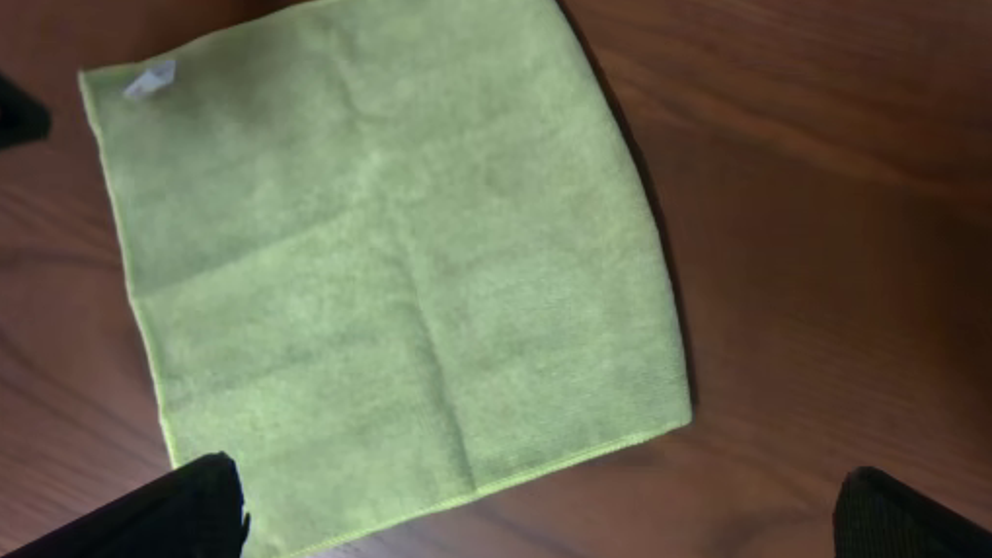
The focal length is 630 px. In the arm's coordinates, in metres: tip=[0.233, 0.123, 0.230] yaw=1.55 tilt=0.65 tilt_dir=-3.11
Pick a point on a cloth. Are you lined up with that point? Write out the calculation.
Cloth: pixel (384, 248)
Going straight down, the gripper lands at: (553, 455)
Error right in the picture ~ -0.094 m
Error up in the picture ~ 0.110 m
Picture right, in the arm's axes = (cos(yaw), sin(yaw)) = (cos(1.55), sin(1.55)) = (0.021, 1.000)
Picture up, in the arm's axes = (-sin(yaw), cos(yaw)) = (-1.000, 0.021)
Move = error right * picture right + error up * picture up = -0.094 * (0.021, 1.000) + 0.110 * (-1.000, 0.021) = (-0.112, -0.092) m
New position = tip + move = (0.233, 0.123) + (-0.112, -0.092) = (0.121, 0.031) m
Length of the move = sqrt((-0.112)**2 + (-0.092)**2) = 0.145 m
Lined up (within 0.02 m)? 0.145 >= 0.02, so no
